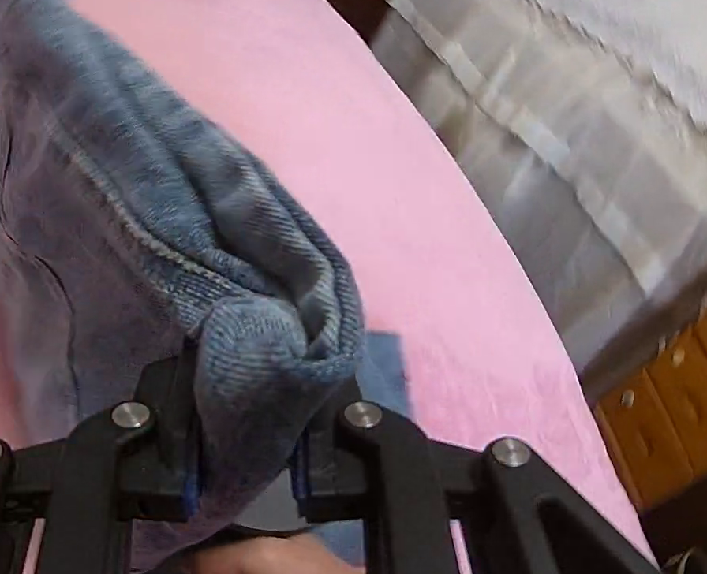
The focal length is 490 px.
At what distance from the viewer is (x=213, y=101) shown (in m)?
0.698

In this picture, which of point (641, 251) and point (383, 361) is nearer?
point (383, 361)

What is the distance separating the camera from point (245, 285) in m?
0.090

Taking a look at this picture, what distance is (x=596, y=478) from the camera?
1.959 ft

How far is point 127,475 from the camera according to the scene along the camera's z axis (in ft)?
0.213

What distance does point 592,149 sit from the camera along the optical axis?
1.262 metres

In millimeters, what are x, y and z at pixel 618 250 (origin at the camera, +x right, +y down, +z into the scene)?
(746, -70, 1211)

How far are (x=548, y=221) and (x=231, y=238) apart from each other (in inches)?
56.65

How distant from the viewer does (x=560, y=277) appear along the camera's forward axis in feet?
4.463

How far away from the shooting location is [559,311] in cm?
136.8

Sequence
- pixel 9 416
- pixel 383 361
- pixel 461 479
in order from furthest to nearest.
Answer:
pixel 383 361 > pixel 9 416 > pixel 461 479

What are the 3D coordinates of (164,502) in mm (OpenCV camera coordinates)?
(-26, 34, 64)

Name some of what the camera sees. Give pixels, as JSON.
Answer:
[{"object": "blue denim jacket", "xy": [125, 205]}]

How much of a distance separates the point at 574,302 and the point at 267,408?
142.2 centimetres

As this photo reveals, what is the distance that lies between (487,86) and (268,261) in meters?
1.689

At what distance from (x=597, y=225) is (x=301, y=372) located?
1.389 meters

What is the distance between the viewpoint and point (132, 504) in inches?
2.49

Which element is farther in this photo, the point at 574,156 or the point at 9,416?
the point at 574,156
